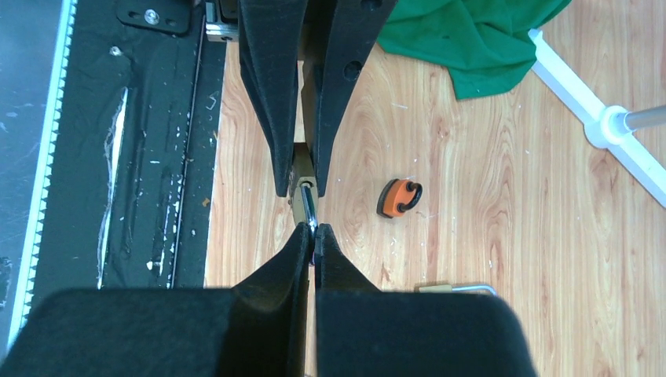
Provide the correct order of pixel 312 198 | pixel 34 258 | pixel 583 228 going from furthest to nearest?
pixel 583 228 > pixel 34 258 > pixel 312 198

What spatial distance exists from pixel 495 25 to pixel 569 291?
1.233 feet

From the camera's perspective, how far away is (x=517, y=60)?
0.428 m

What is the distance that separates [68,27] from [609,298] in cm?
75.2

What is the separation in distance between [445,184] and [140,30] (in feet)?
1.273

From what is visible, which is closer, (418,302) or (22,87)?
(418,302)

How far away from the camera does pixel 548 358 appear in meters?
0.451

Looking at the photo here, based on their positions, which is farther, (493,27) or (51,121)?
(493,27)

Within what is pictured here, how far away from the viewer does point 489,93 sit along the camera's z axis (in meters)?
0.451

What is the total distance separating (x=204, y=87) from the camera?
366mm

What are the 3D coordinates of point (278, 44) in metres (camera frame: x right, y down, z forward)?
(-0.018, -0.051, 0.121)

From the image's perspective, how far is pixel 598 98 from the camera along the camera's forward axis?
0.507 meters

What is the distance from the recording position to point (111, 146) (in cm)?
33.4

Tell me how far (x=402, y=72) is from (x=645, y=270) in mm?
476

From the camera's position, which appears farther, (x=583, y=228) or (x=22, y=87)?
(x=583, y=228)

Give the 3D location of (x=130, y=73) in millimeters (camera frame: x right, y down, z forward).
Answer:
(-204, -116, 343)

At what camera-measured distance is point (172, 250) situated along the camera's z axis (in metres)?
0.345

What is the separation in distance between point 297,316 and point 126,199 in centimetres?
35.5

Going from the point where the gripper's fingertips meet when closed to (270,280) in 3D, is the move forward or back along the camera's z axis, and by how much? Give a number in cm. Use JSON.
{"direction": "back", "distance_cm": 6.6}

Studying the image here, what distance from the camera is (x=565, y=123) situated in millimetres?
487

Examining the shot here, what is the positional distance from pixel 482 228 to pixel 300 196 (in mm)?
352

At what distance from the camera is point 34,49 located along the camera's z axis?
1.059 feet

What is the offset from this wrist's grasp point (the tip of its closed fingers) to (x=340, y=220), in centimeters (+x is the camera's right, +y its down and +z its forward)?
(1.8, 1.9, 24.2)

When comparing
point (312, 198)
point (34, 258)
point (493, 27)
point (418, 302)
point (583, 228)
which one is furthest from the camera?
point (583, 228)

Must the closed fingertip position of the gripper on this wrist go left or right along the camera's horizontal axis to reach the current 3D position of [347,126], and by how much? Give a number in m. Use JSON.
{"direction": "right", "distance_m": 0.027}

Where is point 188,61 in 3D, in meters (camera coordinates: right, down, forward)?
(-0.151, -0.135, 0.361)

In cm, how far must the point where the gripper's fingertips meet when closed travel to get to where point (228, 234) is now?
23.5
